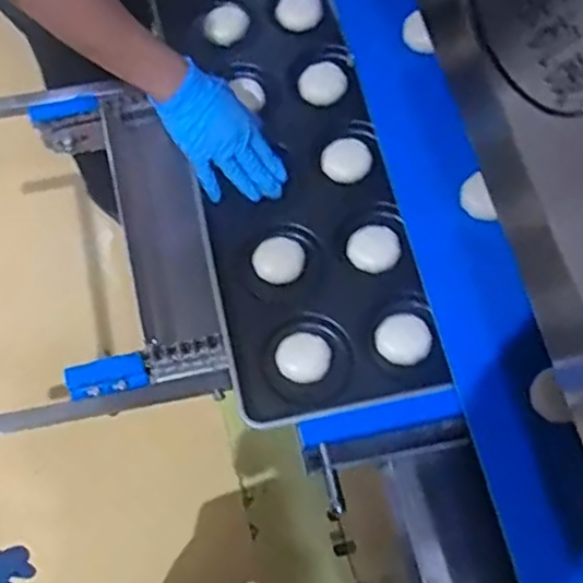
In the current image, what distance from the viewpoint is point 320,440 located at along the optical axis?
0.689 metres

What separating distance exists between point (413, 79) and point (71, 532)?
100.9cm

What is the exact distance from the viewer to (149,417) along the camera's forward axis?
1.329 m

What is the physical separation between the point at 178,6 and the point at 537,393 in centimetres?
63.3

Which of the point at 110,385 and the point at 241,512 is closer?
the point at 110,385

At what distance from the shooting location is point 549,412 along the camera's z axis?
2.182ft

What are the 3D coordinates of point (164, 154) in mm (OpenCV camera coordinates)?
(-171, -183, 911)

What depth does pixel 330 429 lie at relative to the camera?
696mm

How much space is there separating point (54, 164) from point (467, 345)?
47.16 inches

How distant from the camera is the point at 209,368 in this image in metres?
0.774

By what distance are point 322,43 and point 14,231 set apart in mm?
1040

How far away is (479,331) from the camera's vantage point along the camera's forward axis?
28.17 inches

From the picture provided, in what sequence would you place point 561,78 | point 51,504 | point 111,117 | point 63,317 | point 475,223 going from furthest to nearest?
point 63,317 > point 51,504 > point 111,117 > point 475,223 > point 561,78

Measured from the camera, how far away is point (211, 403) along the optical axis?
1.346 metres

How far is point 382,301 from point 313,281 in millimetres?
81

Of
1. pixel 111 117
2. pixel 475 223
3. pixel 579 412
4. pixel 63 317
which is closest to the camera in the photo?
pixel 579 412

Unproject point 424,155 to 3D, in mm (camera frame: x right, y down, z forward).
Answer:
(145, -149, 779)

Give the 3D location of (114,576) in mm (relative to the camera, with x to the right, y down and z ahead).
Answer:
(-340, 549, 1255)

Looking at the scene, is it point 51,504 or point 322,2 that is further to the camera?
point 51,504

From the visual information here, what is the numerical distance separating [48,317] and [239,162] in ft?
3.486

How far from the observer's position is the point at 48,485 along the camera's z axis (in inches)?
49.96

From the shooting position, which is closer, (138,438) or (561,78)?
(561,78)

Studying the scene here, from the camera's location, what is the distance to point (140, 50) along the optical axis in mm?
680
